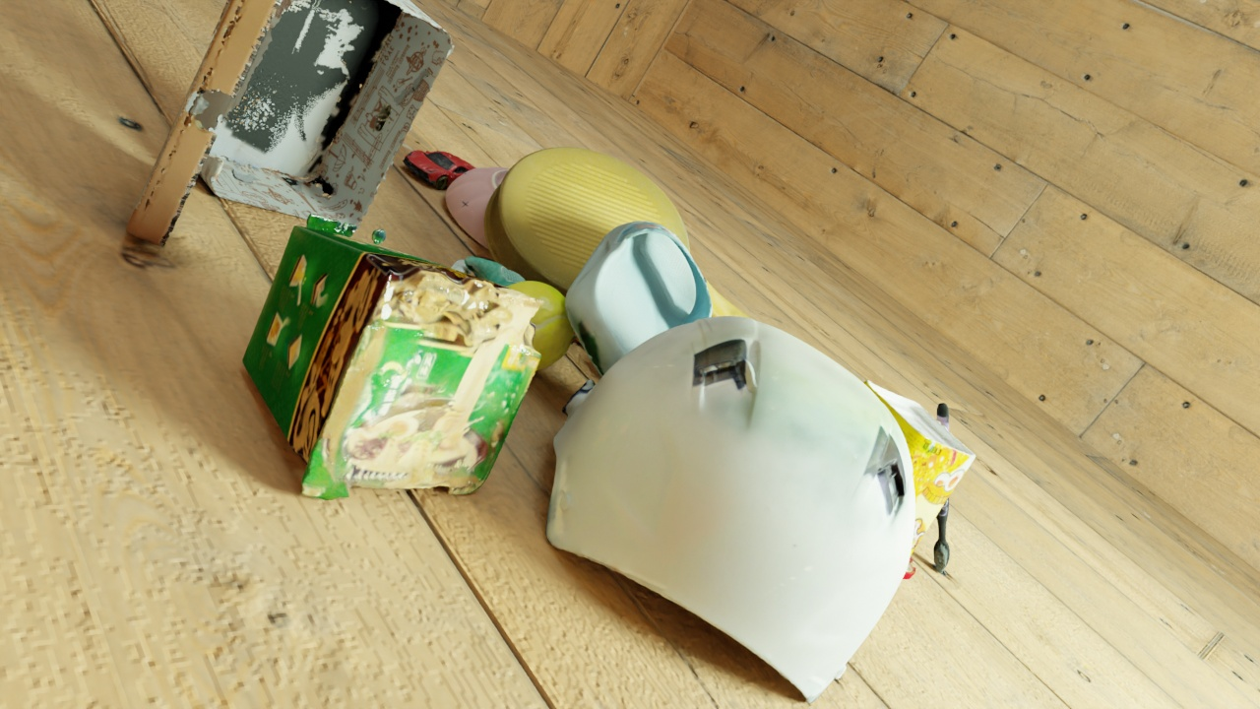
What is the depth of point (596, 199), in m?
0.846
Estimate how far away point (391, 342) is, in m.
0.407
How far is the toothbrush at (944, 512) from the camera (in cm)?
75.8
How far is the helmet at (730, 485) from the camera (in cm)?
55.2
